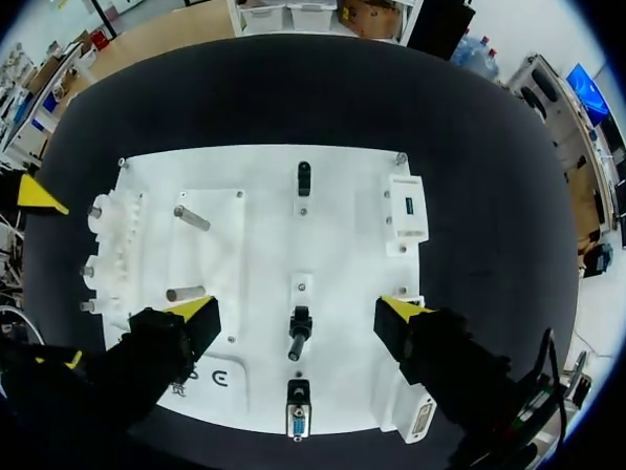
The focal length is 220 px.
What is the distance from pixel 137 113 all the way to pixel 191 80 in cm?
8.3

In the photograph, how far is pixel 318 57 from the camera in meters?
0.207

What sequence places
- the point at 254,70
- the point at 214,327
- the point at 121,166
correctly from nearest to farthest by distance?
the point at 214,327, the point at 121,166, the point at 254,70

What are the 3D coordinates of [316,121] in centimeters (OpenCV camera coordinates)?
(0.3, -10.4, 18.5)

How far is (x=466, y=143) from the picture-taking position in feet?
0.623

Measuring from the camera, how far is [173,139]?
177 mm

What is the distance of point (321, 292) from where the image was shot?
0.496 ft

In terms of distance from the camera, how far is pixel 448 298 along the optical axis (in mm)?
159

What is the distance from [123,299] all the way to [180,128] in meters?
0.177

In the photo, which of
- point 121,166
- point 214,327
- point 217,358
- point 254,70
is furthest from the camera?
point 254,70

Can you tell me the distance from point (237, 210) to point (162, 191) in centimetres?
8.0

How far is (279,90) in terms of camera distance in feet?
0.630

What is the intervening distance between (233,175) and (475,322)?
254 millimetres

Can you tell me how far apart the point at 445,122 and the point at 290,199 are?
0.643 ft

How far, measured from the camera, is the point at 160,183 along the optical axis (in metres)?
0.162

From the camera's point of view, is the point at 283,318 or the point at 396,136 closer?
the point at 283,318

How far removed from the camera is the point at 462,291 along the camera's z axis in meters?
0.160

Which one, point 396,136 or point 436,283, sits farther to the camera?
point 396,136

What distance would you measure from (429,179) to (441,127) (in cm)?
7.7

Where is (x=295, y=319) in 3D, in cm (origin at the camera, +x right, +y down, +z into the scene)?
(-1.0, 4.9, 12.3)

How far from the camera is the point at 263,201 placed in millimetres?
162

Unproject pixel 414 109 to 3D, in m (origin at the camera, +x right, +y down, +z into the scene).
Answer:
(0.112, -0.134, 0.195)

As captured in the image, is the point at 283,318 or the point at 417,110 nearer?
the point at 283,318
